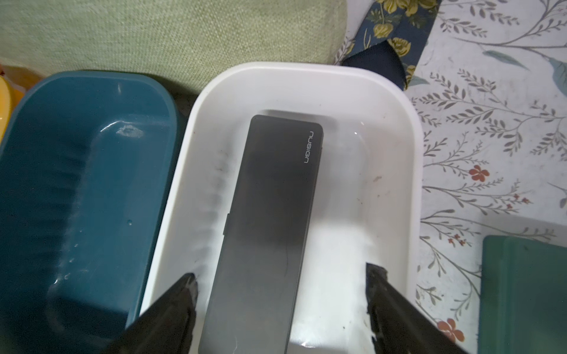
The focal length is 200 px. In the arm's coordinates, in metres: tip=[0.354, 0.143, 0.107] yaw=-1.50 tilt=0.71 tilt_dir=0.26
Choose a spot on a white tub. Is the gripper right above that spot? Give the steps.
White tub: at (365, 214)
Where the gripper would land: (294, 260)
Error right in the image: about 0.062 m
Error up in the image: about 0.036 m
Image right, in the arm's axes = (cos(yaw), sin(yaw)) = (cos(-1.50), sin(-1.50)) = (0.071, -0.997)
Image up, in the arm's axes = (-sin(yaw), cos(yaw)) = (0.997, 0.071)
Move = error right * image right + error up * image up = 0.062 * (0.071, -0.997) + 0.036 * (0.997, 0.071) = (0.040, -0.059) m
New position = tip + move = (0.354, 0.143) + (0.040, -0.059) = (0.394, 0.084) m
Distance to move = sqrt(0.040^2 + (-0.059)^2) = 0.071 m
Lined up (within 0.02 m)? 0.071 >= 0.02, so no
